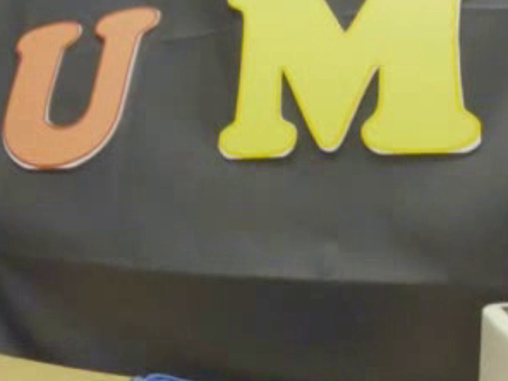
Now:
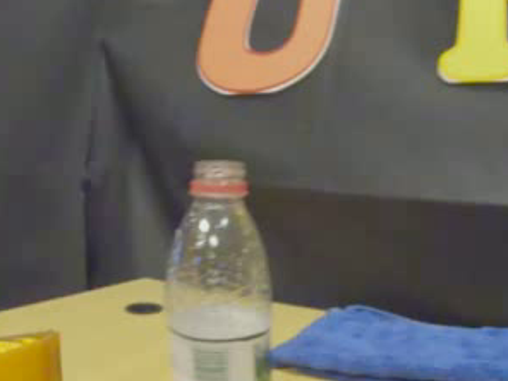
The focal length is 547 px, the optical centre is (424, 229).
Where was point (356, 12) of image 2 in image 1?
[147, 85]
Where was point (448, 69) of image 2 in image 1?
[227, 145]
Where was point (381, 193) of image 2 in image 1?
[169, 265]
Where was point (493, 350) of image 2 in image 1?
out of view
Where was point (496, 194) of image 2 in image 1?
[271, 265]
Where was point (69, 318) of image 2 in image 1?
out of view
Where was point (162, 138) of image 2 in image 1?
out of view
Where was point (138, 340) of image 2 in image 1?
out of view
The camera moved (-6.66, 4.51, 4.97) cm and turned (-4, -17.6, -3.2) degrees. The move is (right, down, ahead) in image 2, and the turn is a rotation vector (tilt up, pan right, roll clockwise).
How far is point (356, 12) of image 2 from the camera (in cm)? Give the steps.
Same point in image 1: (147, 85)
Lens distortion: too large to triangulate
Depth ≈ 71.7 cm
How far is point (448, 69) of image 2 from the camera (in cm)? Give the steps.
Same point in image 1: (227, 145)
Lens distortion: too large to triangulate
Depth ≈ 66.4 cm
